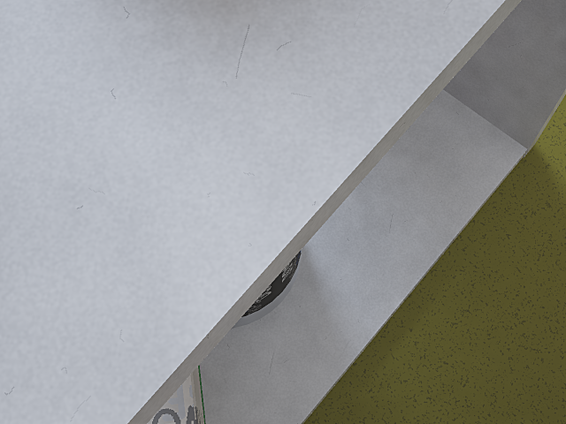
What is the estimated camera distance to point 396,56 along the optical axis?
13.2cm

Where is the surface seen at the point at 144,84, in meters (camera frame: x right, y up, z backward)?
(-0.021, 0.019, -0.130)

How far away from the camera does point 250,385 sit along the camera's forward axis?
1.177 feet

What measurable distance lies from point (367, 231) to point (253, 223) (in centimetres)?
26.3

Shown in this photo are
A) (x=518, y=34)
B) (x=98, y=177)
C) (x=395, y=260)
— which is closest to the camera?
(x=98, y=177)

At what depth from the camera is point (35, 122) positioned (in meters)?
0.128

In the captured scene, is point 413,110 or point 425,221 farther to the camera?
point 425,221

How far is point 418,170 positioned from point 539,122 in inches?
2.20

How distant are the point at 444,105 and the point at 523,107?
4.3cm

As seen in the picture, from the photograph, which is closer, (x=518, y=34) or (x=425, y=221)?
(x=518, y=34)

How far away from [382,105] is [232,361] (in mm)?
249

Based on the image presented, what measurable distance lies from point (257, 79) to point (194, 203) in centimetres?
2.2

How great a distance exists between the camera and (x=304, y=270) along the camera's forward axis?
37.6 centimetres

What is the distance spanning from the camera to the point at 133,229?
4.81 inches

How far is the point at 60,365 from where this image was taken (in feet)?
0.379

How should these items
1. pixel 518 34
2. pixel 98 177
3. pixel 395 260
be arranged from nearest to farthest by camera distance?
pixel 98 177 < pixel 518 34 < pixel 395 260

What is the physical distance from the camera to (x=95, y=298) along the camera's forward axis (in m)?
0.119

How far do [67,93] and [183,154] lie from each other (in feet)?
0.066

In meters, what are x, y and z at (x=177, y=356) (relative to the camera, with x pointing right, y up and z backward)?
(-0.014, -0.019, -0.116)

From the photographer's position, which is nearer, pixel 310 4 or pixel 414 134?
pixel 310 4

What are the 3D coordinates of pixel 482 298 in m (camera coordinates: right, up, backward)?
(0.087, -0.038, -0.381)

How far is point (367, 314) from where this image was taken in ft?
1.212

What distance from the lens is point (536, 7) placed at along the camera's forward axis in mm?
318
